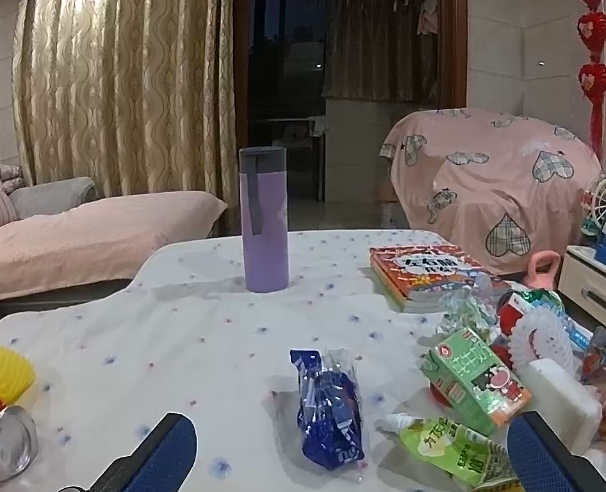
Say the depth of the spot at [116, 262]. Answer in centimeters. 135.5 cm.
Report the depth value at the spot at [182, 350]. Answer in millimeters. 397 mm.
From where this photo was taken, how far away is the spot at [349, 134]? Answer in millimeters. 3612 mm.
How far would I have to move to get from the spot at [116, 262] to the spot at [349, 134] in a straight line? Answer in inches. 108.0 in.
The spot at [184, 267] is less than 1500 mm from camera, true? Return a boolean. True
